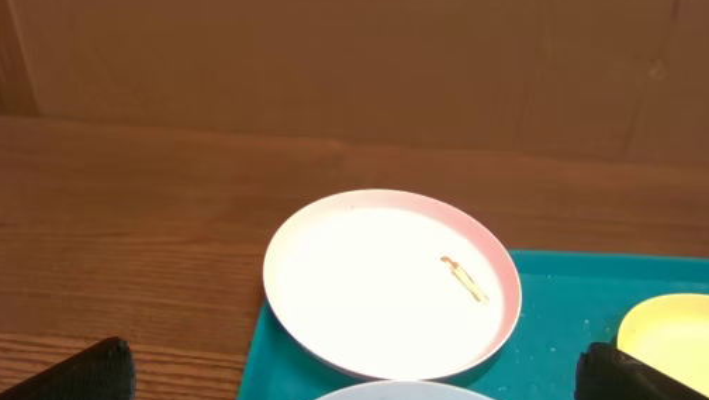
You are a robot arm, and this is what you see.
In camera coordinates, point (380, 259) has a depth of 36.3 cm.
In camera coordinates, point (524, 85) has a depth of 56.5 cm.
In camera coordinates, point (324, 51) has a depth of 56.3 cm.
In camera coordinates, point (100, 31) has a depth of 57.1 cm.
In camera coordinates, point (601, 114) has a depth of 57.5 cm.
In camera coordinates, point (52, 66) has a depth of 59.7 cm.
